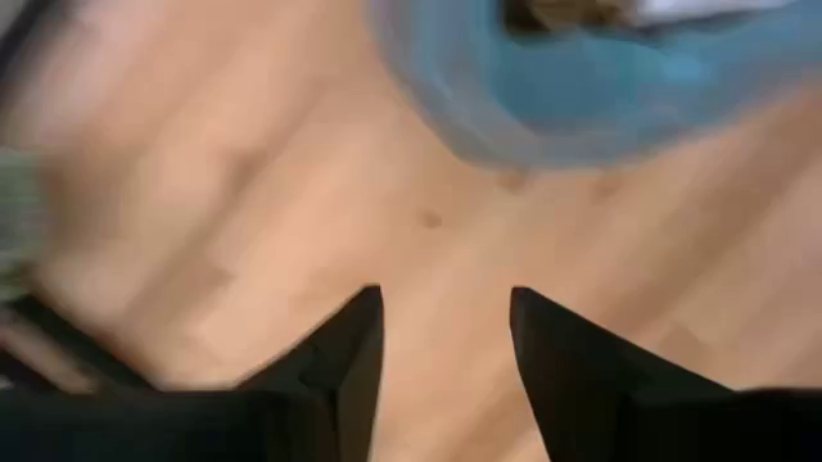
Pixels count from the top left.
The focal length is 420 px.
How far am I from the light blue bag located at (581, 98), measured at the fingertips?
282 millimeters.
